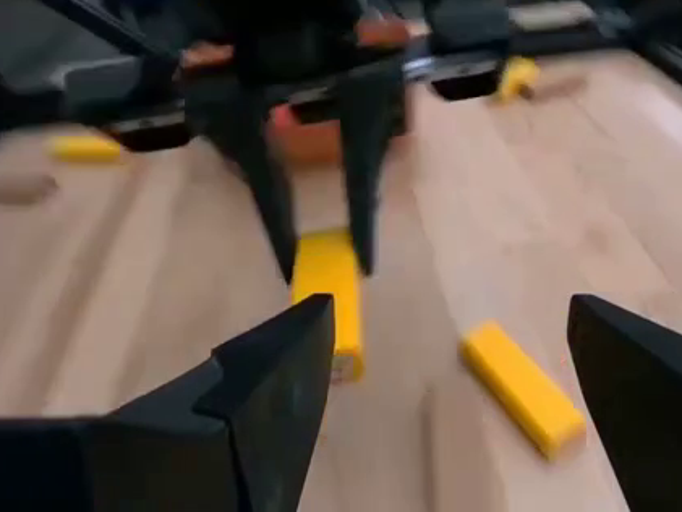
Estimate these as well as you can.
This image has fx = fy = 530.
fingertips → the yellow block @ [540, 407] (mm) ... 166
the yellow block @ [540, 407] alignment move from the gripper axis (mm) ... right 52; down 114
